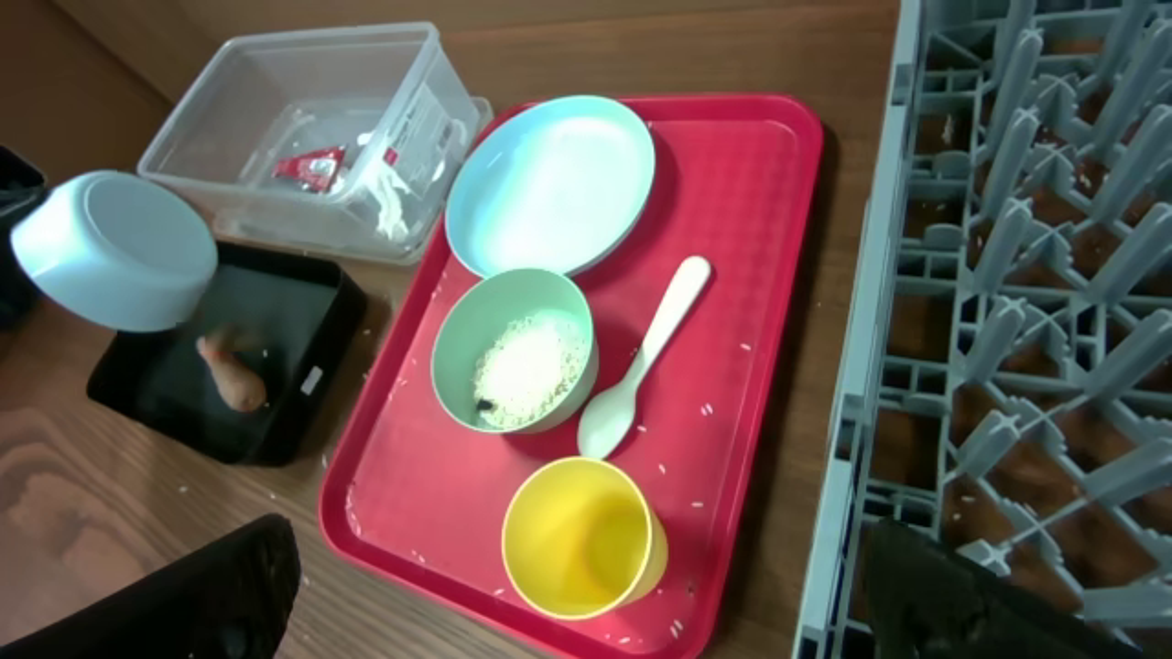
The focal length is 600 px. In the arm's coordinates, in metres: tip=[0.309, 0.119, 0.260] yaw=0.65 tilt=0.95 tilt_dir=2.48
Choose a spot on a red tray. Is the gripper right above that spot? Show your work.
Red tray: pixel (425, 476)
Spot straight below the gripper: (748, 606)
Gap right in the picture: about -0.217 m
Gap up in the picture: about 0.087 m
Picture right, in the arm's axes = (cos(yaw), sin(yaw)) = (cos(0.65), sin(0.65)) = (0.796, 0.605)
Picture up, in the arm's axes = (-sin(yaw), cos(yaw)) = (-0.605, 0.796)
Move = gap right * picture right + gap up * picture up = -0.217 * (0.796, 0.605) + 0.087 * (-0.605, 0.796) = (-0.225, -0.062) m
New position = tip + move = (0.309, 0.119) + (-0.225, -0.062) = (0.084, 0.057) m
Length of the move = sqrt((-0.225)^2 + (-0.062)^2) = 0.233 m
Lined up (within 0.02 m)? 0.233 >= 0.02, so no
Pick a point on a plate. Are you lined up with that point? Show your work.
Plate: pixel (552, 185)
Spot straight below the gripper: (748, 606)
Gap right in the picture: about -0.123 m
Gap up in the picture: about 0.323 m
Picture right, in the arm's axes = (cos(yaw), sin(yaw)) = (cos(0.65), sin(0.65)) = (0.796, 0.605)
Picture up, in the arm's axes = (-sin(yaw), cos(yaw)) = (-0.605, 0.796)
Move = gap right * picture right + gap up * picture up = -0.123 * (0.796, 0.605) + 0.323 * (-0.605, 0.796) = (-0.293, 0.183) m
New position = tip + move = (0.309, 0.119) + (-0.293, 0.183) = (0.016, 0.302) m
Length of the move = sqrt((-0.293)^2 + 0.183^2) = 0.345 m
Lined up (within 0.02 m)? 0.345 >= 0.02, so no
